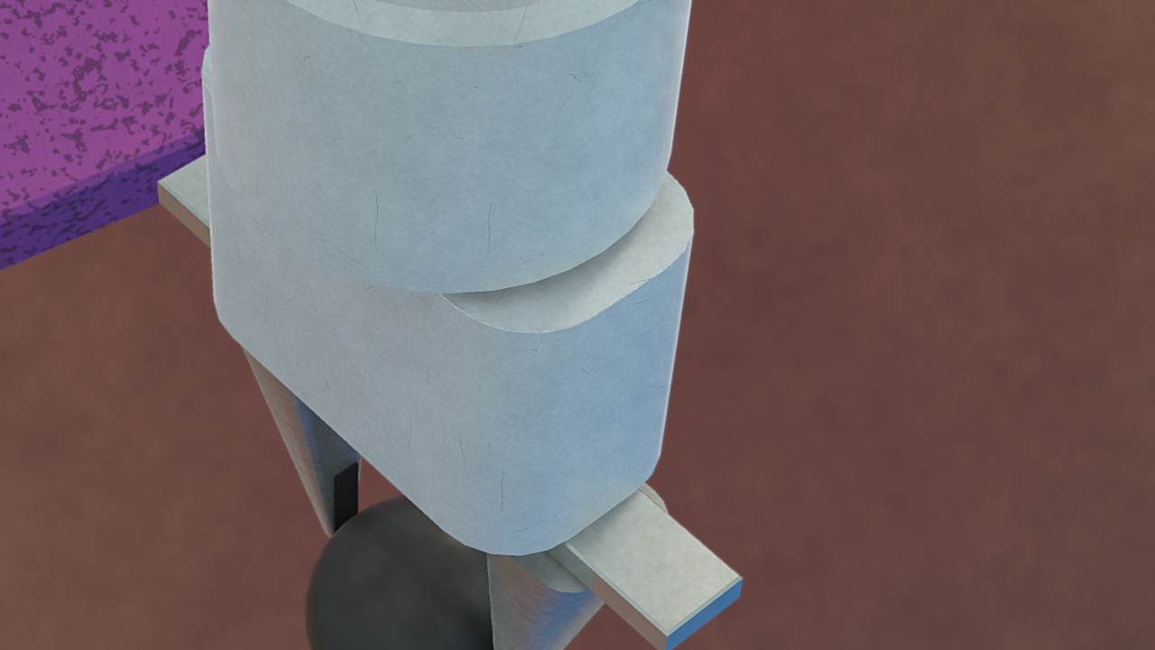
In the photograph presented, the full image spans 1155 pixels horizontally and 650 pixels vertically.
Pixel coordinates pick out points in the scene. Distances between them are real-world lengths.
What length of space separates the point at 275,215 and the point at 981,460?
1.209 metres

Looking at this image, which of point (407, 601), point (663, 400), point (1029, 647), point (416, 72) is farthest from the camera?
point (1029, 647)

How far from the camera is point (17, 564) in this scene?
4.951ft

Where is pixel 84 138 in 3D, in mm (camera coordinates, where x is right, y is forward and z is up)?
(-133, 700, 50)

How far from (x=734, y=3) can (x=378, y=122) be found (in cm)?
132.6

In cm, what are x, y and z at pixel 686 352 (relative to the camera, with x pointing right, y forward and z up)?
(6.5, 155.4, -1.7)

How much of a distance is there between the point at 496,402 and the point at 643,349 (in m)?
0.024

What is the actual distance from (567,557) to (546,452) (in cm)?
2.8

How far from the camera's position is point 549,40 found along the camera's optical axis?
0.323 m

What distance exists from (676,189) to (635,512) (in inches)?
2.17

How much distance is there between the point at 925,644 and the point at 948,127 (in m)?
0.329

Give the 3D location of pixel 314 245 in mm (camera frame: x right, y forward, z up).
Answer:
(-36, 354, 11)

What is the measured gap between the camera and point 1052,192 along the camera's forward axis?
1591mm

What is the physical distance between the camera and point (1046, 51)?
1.626 metres

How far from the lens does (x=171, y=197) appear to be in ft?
1.442

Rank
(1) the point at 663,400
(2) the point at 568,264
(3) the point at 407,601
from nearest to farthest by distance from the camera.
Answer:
1. (2) the point at 568,264
2. (1) the point at 663,400
3. (3) the point at 407,601

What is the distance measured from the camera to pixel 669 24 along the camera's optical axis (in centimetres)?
34.1

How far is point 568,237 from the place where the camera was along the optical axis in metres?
0.354

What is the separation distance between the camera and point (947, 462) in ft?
5.013

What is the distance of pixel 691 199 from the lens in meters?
1.590

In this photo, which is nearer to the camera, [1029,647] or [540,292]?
[540,292]

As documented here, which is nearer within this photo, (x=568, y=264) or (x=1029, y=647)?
(x=568, y=264)

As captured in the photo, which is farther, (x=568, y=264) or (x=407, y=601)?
(x=407, y=601)
